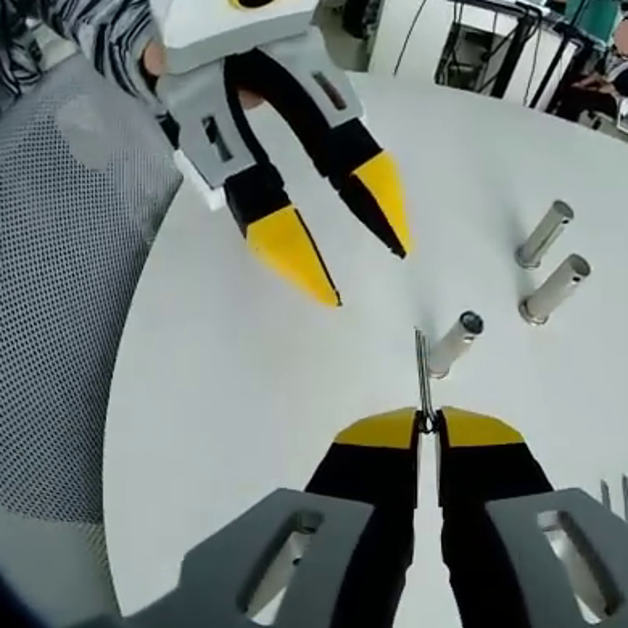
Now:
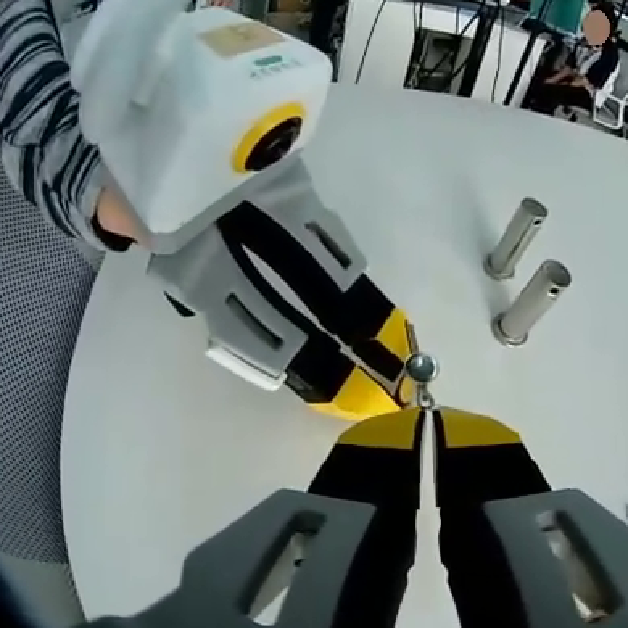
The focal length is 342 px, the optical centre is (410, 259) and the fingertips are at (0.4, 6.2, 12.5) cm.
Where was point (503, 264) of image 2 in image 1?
[531, 256]
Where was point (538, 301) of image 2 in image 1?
[561, 288]
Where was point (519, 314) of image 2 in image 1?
[543, 298]
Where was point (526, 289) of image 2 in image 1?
[551, 277]
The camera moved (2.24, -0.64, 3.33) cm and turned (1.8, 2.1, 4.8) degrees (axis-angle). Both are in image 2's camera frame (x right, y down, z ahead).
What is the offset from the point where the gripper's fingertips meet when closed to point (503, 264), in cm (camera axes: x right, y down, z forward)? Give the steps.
Same point in image 1: (531, 256)
Lens distortion: too large to triangulate
Depth by eye ≈ 24.1 cm
Right of the camera ≈ 6.7 cm
Down from the camera ≈ 0.4 cm
From the fingertips = (right, down, depth) - fingertips = (6.7, 0.4, 24.1) - (0.4, 6.2, 12.5) = (6.3, -5.8, 11.6) cm
Would closing now pinch that exact spot? no
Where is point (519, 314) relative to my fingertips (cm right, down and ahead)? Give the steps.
Same point in image 1: (543, 298)
Lens distortion: too large to triangulate
Depth by eye ≈ 19.6 cm
Right of the camera ≈ 6.5 cm
Down from the camera ≈ 3.3 cm
From the fingertips = (right, down, depth) - fingertips = (6.5, 3.3, 19.6) - (0.4, 6.2, 12.5) = (6.1, -2.9, 7.1) cm
Would closing now pinch that exact spot? no
